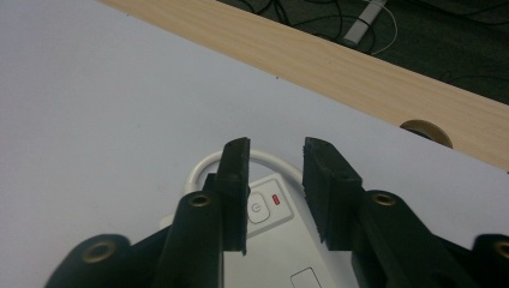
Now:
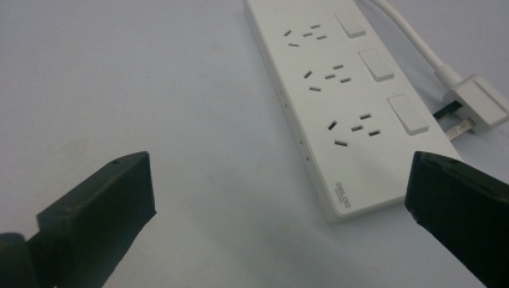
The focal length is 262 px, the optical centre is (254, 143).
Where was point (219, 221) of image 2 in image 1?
out of view
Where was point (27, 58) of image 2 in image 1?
out of view
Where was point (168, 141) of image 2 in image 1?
out of view
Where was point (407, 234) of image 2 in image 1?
out of view
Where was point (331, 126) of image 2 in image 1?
out of view
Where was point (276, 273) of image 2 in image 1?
out of view
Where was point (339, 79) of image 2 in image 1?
out of view
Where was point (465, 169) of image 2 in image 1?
on the gripper
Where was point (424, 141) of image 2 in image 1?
out of view
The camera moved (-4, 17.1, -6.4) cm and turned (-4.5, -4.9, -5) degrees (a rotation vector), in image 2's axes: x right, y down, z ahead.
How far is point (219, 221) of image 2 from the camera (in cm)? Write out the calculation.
Match in image 1: out of view, so can't triangulate
Depth by eye ≈ 17.3 cm
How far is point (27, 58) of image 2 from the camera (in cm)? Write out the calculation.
Match in image 1: out of view, so can't triangulate
Depth by eye ≈ 24.5 cm
